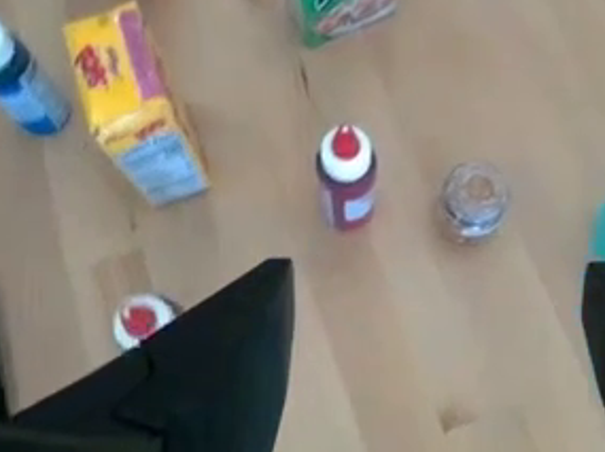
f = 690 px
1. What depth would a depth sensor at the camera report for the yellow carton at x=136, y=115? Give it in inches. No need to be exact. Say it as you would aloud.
Fourteen inches
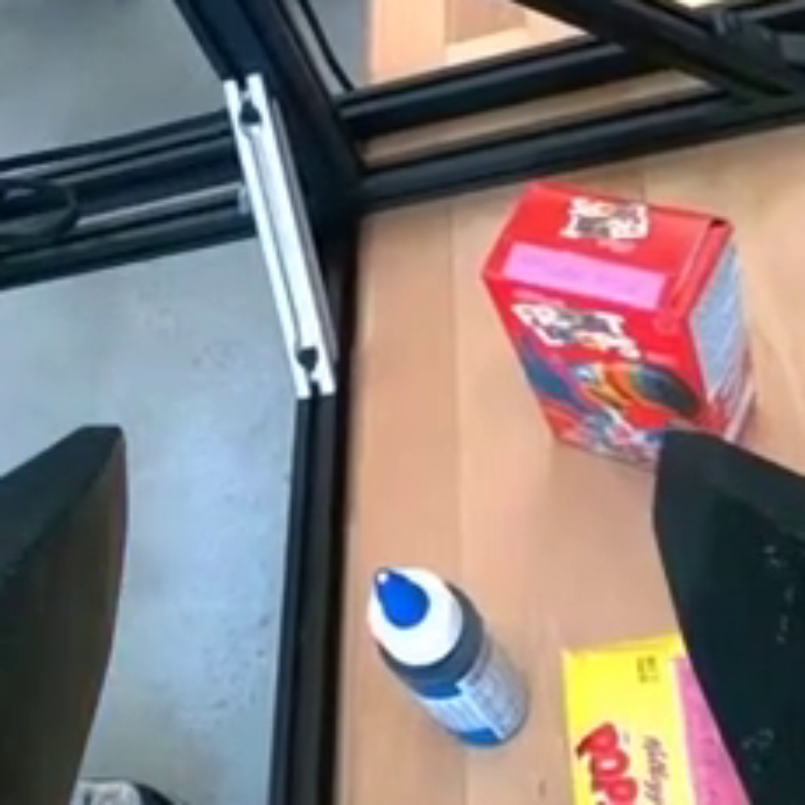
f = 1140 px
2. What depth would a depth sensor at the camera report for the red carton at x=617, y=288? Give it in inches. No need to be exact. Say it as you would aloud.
Fourteen inches
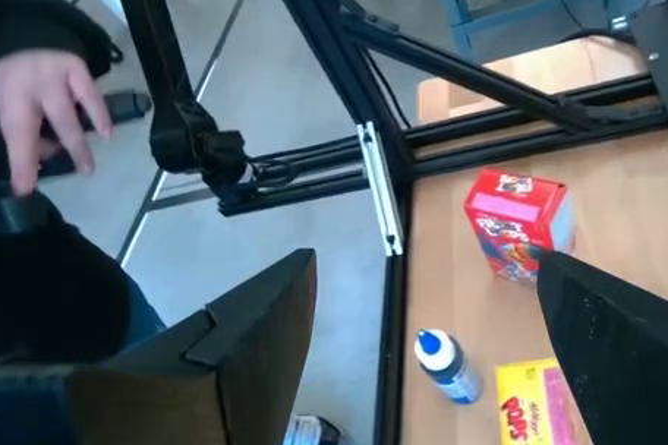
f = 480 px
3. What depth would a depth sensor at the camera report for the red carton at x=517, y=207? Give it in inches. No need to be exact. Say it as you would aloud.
Fifteen inches
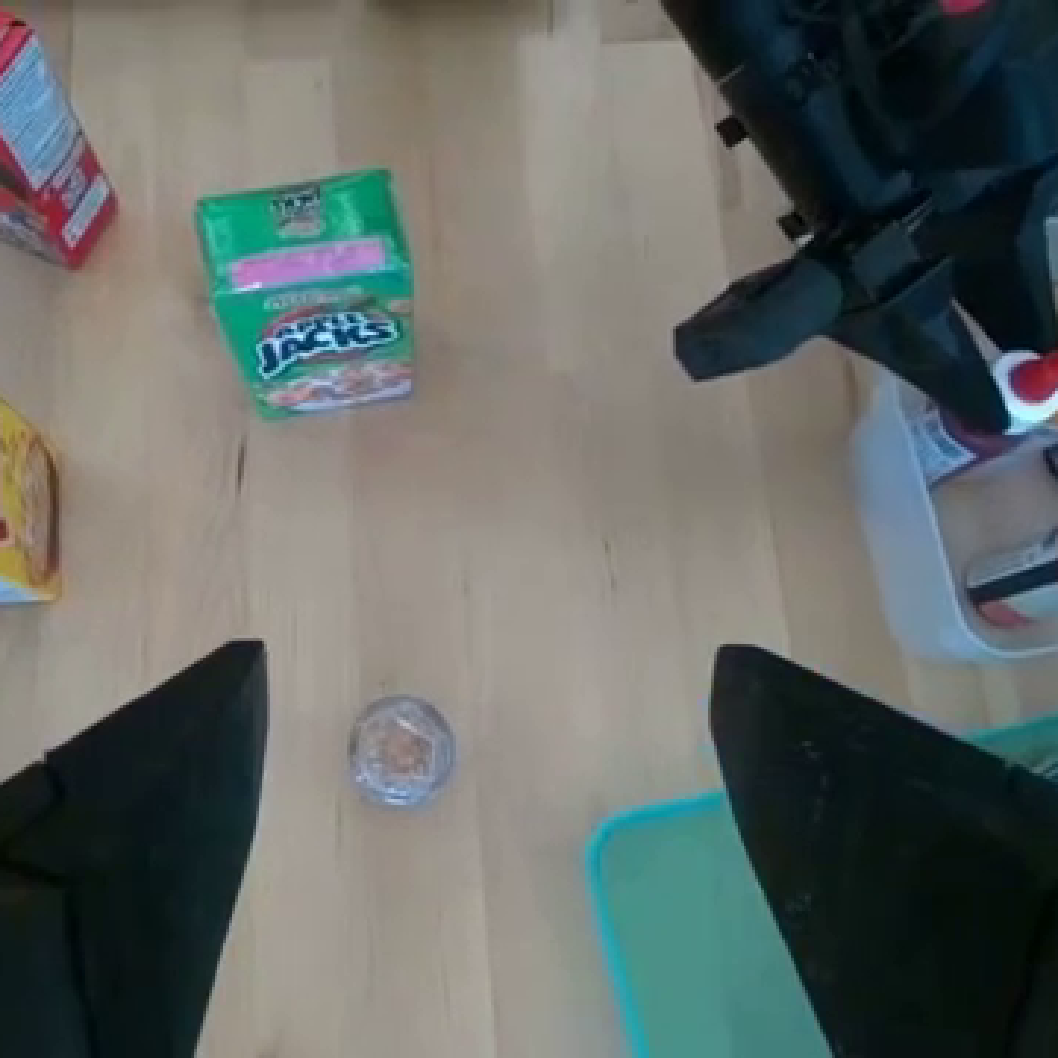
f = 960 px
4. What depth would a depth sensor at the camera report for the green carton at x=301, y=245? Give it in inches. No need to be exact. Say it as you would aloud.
Thirteen inches
